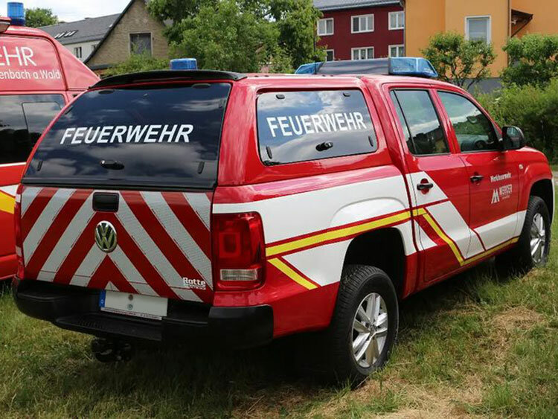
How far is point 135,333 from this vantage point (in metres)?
3.61

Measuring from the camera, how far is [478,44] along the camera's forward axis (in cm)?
2944

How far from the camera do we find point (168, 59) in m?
41.1

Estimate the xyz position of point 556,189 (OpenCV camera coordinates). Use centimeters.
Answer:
(553, -40, 1443)

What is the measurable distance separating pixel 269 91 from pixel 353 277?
1.11 meters

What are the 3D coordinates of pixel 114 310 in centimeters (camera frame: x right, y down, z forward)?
(-85, 52, 374)

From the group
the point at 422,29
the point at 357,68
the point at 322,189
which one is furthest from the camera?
the point at 422,29

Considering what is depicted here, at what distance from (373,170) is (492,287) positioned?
2.15 meters

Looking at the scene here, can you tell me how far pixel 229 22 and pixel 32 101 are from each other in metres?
28.8

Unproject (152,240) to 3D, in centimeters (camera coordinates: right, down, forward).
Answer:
(-62, 15, 353)

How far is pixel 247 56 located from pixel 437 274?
102ft

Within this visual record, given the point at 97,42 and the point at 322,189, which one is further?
the point at 97,42

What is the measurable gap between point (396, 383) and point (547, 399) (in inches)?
32.1

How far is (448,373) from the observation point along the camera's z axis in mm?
4219

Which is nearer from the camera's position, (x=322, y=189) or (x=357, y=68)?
(x=322, y=189)

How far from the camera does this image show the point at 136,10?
4584 centimetres

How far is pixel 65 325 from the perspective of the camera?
152 inches

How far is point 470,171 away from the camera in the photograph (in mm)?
5211

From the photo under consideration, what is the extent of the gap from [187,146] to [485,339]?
253 centimetres

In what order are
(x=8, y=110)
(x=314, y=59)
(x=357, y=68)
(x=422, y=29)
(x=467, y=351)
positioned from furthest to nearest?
1. (x=314, y=59)
2. (x=422, y=29)
3. (x=357, y=68)
4. (x=8, y=110)
5. (x=467, y=351)

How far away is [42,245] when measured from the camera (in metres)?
3.91

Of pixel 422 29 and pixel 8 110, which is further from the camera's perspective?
pixel 422 29

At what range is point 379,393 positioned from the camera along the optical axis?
399 centimetres
